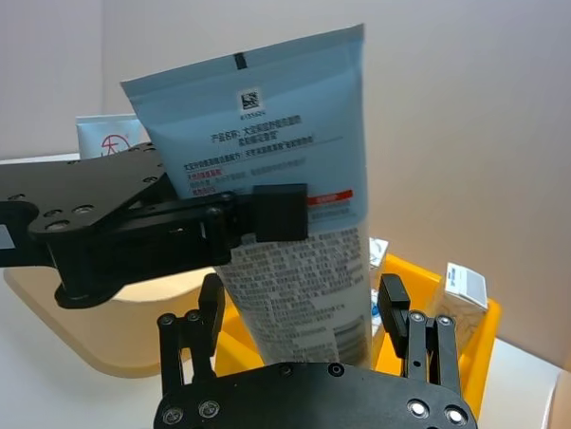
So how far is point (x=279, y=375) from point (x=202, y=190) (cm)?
6.4 centimetres.
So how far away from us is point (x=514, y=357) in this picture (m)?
0.418 metres.
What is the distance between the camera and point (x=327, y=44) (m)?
0.110 metres.
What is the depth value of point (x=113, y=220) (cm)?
10.1 centimetres.
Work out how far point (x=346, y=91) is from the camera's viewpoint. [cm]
10.9 centimetres.
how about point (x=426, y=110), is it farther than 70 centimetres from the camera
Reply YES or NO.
NO.
